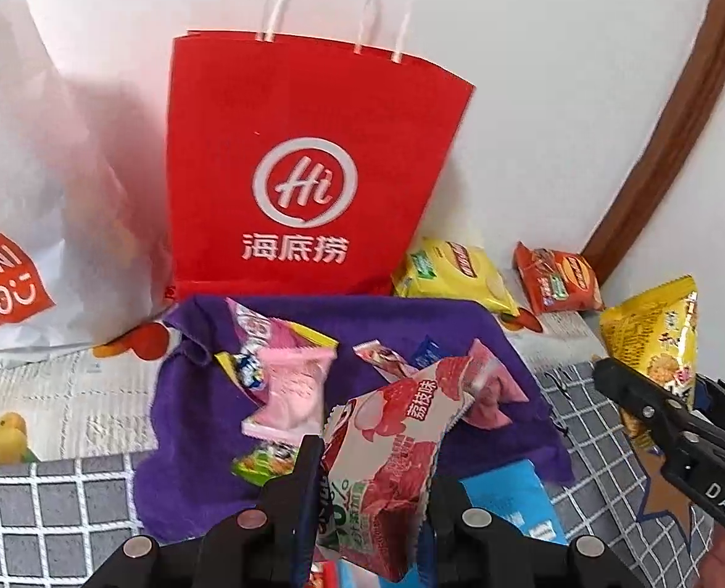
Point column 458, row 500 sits 3.1 in from the camera.
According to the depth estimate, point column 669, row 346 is 5.4 in from the camera.
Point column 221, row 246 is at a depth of 12.5 in.
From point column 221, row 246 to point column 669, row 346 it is 13.1 in.
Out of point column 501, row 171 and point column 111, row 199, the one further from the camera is point column 501, row 171.
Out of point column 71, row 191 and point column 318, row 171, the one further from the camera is point column 318, row 171.
